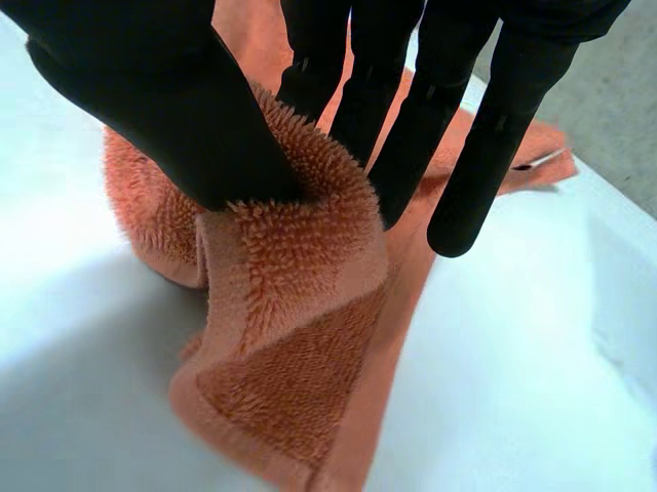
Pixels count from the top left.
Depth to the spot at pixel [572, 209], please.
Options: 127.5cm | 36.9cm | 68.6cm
36.9cm
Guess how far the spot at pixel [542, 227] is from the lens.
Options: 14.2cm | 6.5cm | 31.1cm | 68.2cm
31.1cm
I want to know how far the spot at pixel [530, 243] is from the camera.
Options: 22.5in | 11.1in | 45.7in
11.1in
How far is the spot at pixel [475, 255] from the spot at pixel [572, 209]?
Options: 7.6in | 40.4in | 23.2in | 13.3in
7.6in
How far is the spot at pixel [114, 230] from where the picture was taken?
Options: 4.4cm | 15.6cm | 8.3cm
15.6cm
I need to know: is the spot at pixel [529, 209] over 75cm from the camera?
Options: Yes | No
No
